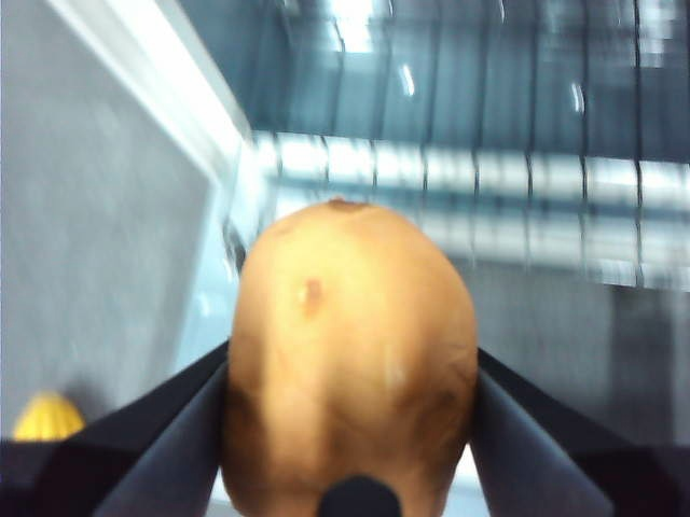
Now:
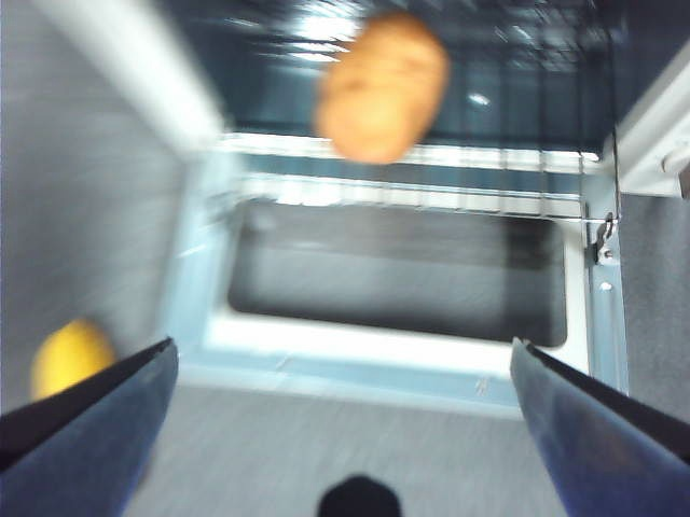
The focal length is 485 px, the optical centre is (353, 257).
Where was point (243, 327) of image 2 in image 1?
hidden
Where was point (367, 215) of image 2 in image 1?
hidden
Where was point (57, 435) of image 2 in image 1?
on the gripper
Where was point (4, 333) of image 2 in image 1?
out of view
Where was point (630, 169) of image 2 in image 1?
out of view
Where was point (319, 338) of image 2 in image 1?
hidden
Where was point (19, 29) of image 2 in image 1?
out of view
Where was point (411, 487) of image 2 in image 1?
out of view
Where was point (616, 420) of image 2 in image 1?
on the gripper
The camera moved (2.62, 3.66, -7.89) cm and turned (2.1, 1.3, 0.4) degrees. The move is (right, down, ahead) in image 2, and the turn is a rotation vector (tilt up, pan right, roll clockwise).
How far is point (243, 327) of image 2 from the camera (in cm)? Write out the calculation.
Same point in image 1: hidden, so can't triangulate
Depth ~ 35.3 cm
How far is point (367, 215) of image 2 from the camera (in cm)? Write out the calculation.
Same point in image 1: hidden, so can't triangulate
Depth ~ 37.2 cm
